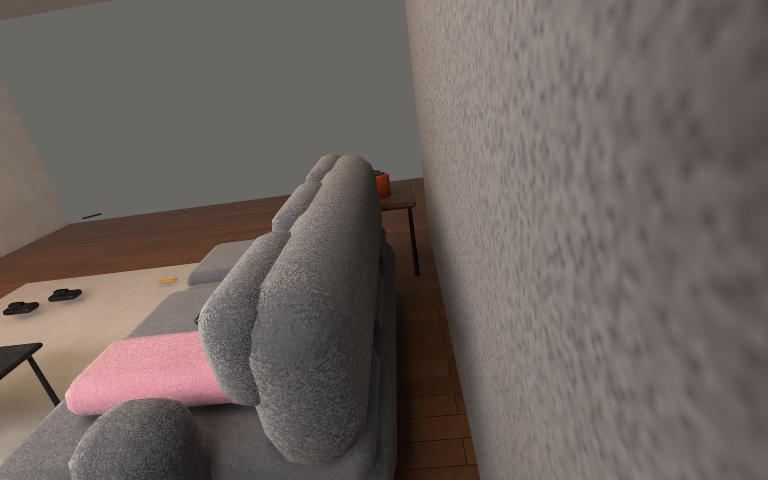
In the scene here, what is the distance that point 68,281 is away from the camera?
14.314ft

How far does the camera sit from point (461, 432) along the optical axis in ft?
6.29

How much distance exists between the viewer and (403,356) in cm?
247.7

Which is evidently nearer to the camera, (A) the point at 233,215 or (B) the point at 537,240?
(B) the point at 537,240

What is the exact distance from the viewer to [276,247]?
1.34 m

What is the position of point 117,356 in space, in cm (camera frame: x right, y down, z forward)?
(-104.7, 45.8, 156.7)

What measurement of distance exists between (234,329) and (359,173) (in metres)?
1.47

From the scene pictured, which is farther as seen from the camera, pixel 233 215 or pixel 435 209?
pixel 233 215

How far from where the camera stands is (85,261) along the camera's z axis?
490.3 cm

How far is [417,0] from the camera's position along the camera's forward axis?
1.89m

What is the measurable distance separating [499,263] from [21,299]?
5207mm

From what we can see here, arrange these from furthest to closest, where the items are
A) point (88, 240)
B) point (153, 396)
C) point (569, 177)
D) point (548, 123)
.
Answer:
1. point (88, 240)
2. point (153, 396)
3. point (548, 123)
4. point (569, 177)

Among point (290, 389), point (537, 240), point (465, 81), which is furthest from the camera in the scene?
point (290, 389)

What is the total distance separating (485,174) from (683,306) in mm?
552

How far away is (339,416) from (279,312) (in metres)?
0.37

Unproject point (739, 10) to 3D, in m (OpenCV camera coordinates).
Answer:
(0.150, -0.097, 0.168)

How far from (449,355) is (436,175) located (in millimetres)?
1114

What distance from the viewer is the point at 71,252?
530.6cm

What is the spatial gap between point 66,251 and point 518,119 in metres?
6.61

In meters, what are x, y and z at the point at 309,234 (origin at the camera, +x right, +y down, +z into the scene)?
(-0.263, -0.019, 1.409)

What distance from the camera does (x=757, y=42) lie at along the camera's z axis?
0.530 feet

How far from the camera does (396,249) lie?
3943mm

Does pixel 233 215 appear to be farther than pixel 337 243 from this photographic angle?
Yes
